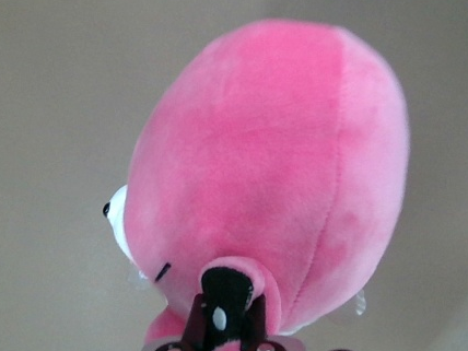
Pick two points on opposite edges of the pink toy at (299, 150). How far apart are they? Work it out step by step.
Actual size ~ 13.1 cm
Endpoints: (163, 293), (384, 62)
Size in the image = sqrt((384 - 163)**2 + (293 - 62)**2) = 320 px
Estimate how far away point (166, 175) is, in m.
0.166
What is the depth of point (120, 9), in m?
0.464
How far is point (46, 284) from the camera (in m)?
0.602
